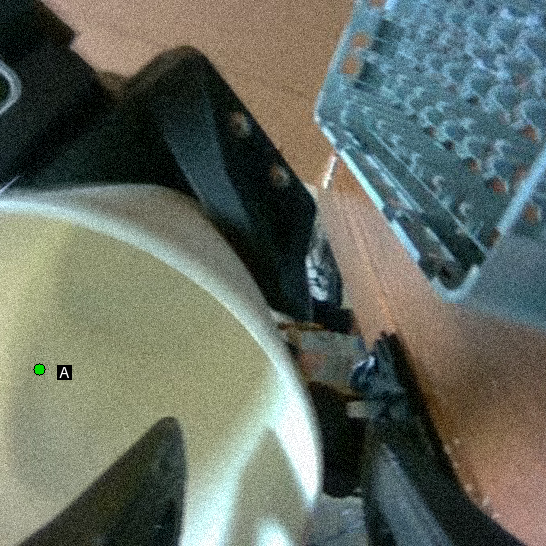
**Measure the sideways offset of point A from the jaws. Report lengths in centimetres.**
5.8 cm to the left.

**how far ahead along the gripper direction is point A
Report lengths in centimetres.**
3.4 cm.

